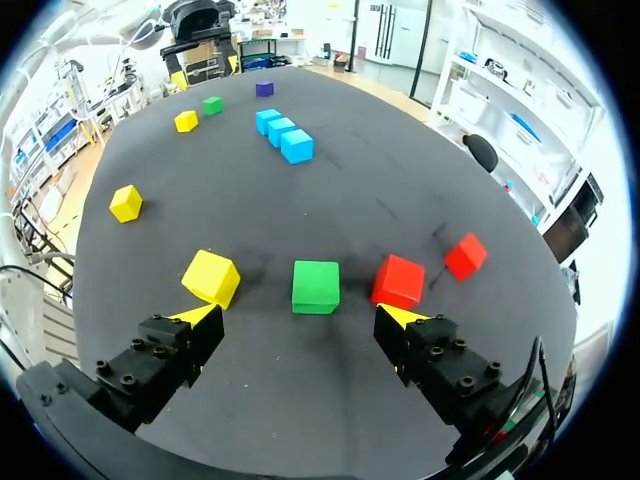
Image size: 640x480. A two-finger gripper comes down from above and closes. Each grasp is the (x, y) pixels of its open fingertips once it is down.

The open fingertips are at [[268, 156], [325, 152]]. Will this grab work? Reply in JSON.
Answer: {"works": true}

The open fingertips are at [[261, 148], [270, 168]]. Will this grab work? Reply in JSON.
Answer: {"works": false, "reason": "misses"}

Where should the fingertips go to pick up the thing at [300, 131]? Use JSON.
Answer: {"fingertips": [[277, 156], [314, 147]]}

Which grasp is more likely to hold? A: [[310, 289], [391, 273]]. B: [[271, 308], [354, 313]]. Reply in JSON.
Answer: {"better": "B", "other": "finger_hits_object"}

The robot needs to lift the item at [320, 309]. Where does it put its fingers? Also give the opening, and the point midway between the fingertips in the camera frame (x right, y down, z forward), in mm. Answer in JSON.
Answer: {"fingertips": [[278, 291], [348, 293]], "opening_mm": 52, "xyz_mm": [5, 44, 150]}

